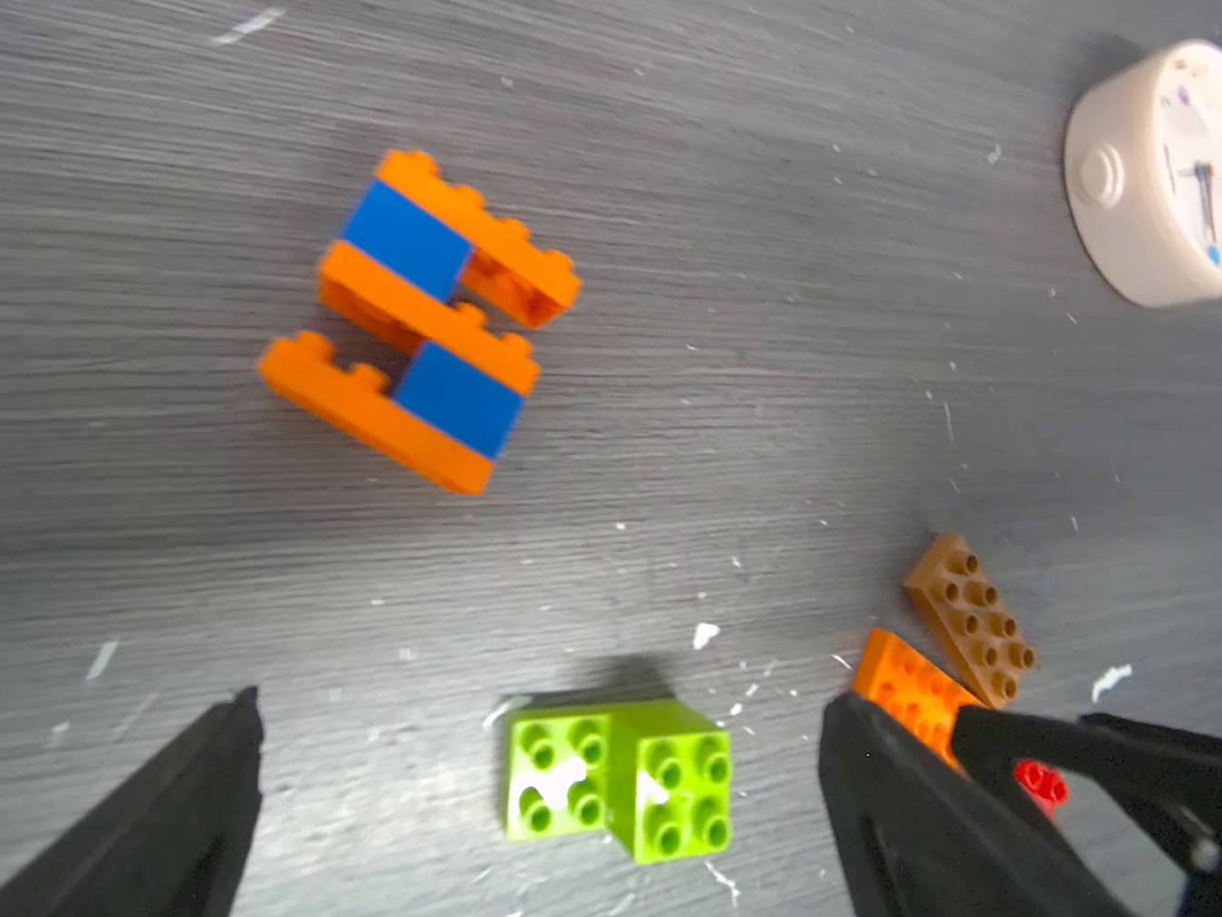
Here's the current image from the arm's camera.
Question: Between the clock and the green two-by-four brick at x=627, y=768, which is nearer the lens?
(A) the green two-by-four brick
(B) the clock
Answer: A

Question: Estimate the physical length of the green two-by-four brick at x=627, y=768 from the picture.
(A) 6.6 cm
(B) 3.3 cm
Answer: A

